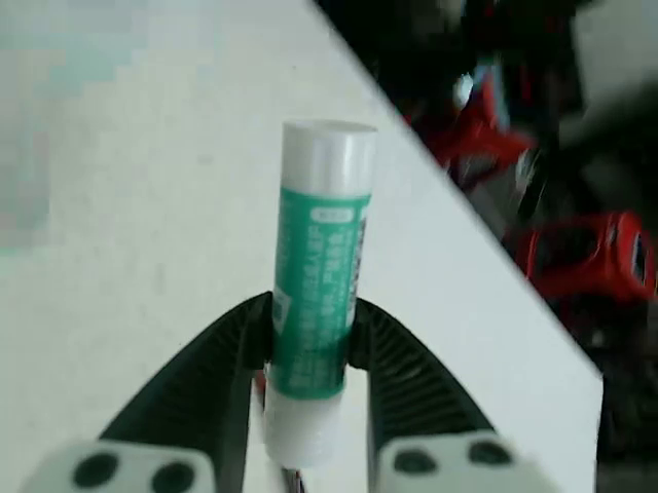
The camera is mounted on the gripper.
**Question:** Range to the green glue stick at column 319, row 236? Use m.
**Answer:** around 0.113 metres

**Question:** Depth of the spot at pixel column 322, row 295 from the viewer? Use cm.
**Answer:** around 11.9 centimetres

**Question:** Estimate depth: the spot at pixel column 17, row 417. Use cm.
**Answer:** around 22.8 centimetres

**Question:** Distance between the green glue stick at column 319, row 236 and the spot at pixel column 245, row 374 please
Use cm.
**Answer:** around 3.7 centimetres

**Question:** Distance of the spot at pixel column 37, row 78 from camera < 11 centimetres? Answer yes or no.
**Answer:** no

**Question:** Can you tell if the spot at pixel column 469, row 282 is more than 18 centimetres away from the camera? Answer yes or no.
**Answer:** yes

